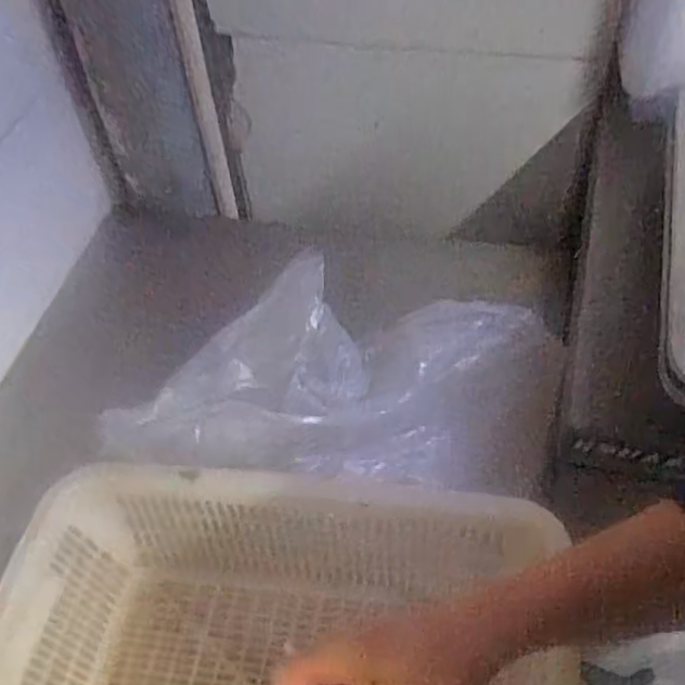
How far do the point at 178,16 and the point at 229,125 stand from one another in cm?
12.8

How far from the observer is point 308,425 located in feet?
2.033

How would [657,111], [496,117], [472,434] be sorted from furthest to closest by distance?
[496,117] > [657,111] > [472,434]

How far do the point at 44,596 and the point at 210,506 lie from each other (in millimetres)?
139

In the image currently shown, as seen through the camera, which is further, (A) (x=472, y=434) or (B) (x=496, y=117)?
(B) (x=496, y=117)

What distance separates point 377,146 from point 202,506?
56.4cm

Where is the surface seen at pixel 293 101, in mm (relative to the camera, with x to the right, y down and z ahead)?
(-56, -274, 929)

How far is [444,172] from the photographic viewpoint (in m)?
1.010

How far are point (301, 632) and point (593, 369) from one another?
0.344m

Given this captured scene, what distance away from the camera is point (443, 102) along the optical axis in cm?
91.9

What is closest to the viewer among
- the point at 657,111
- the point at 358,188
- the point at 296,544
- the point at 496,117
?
the point at 296,544

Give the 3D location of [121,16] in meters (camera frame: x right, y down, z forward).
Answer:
(-0.229, -0.331, 0.849)

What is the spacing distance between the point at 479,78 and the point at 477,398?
407mm

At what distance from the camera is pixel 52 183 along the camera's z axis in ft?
3.139

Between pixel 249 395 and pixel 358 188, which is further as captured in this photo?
pixel 358 188

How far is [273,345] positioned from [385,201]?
443 millimetres

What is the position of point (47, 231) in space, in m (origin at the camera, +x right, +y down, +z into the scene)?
(-0.380, -0.134, 1.003)

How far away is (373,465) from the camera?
631 mm

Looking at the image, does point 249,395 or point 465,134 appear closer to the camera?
point 249,395

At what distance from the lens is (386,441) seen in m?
0.632

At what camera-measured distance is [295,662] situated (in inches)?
14.43

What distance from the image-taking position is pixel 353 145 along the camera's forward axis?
3.196 feet

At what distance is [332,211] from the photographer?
3.486 ft
